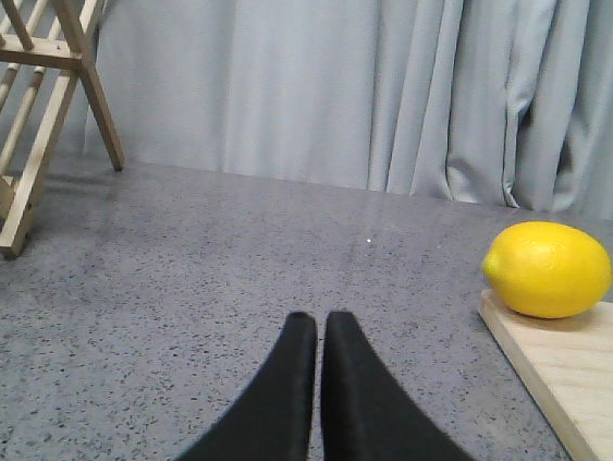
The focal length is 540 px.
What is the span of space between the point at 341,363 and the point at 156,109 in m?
0.662

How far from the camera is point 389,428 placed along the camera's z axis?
7.5 centimetres

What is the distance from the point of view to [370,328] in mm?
371

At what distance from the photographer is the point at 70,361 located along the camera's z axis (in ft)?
0.997

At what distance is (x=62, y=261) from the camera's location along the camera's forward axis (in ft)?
1.370

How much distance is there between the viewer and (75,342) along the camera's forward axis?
321 mm

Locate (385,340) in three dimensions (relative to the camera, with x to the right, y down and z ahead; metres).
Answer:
(0.053, 0.072, 0.359)

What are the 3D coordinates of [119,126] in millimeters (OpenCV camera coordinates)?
(-243, -135, 703)

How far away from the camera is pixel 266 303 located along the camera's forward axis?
38.8 centimetres

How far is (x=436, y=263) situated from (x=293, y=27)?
0.363m

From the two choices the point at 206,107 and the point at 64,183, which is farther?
the point at 206,107

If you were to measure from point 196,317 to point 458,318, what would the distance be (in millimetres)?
188

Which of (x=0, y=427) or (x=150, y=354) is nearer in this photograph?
(x=0, y=427)

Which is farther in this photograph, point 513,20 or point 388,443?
point 513,20

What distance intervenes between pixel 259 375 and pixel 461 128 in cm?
67.4

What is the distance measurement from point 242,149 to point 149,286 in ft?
1.202

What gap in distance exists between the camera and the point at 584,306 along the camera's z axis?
35.4cm

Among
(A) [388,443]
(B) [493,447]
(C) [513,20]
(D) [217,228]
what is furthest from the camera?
(C) [513,20]

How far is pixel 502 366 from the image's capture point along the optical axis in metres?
0.344

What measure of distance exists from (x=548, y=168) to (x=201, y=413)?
1.958 ft

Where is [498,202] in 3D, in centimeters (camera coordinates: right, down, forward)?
(26.4, -3.9, 73.2)

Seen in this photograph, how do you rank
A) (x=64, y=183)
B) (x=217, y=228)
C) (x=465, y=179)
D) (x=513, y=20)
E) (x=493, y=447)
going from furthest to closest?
(x=465, y=179), (x=513, y=20), (x=64, y=183), (x=217, y=228), (x=493, y=447)

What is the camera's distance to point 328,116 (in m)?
0.698
